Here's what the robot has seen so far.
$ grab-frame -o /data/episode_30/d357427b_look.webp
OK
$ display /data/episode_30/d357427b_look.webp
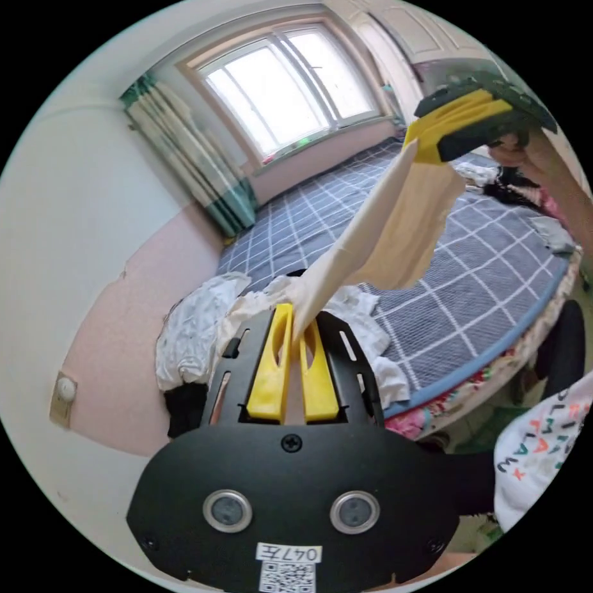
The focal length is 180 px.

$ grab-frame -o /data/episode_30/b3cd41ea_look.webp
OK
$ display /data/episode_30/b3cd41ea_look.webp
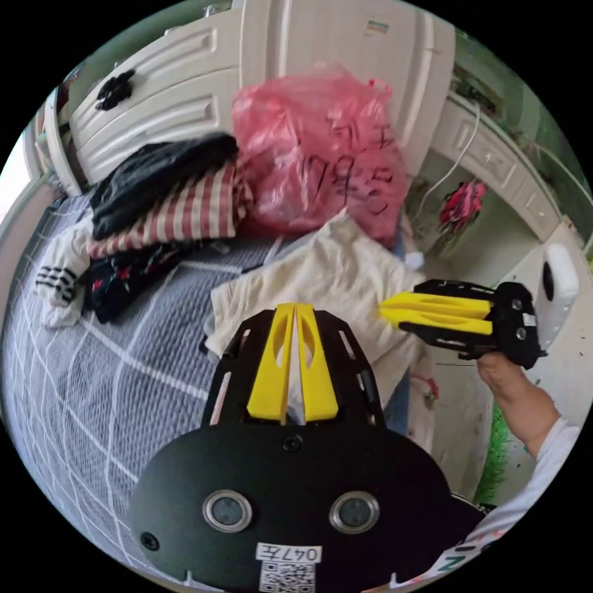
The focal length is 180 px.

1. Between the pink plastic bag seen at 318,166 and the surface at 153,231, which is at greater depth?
the pink plastic bag seen at 318,166
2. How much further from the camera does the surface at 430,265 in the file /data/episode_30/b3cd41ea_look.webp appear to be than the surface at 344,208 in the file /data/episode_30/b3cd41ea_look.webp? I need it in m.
approximately 0.80m
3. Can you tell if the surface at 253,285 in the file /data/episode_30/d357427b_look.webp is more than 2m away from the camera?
no
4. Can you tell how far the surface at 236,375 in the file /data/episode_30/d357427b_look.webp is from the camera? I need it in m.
approximately 0.07m
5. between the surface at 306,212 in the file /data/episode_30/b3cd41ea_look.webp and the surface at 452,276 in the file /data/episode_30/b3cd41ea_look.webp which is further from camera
the surface at 452,276 in the file /data/episode_30/b3cd41ea_look.webp
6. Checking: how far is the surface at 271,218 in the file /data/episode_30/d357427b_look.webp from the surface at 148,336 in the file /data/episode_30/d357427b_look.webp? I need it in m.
approximately 1.33m
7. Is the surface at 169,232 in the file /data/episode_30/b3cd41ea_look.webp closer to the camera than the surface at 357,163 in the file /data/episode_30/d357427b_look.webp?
yes
